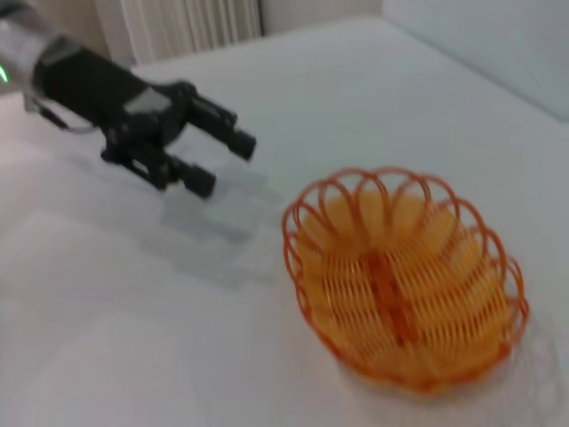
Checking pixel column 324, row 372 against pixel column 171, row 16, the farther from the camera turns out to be pixel column 171, row 16.
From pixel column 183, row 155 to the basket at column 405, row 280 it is 262 mm.
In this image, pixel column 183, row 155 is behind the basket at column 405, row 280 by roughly 165 mm.
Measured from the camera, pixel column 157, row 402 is 308 mm away.
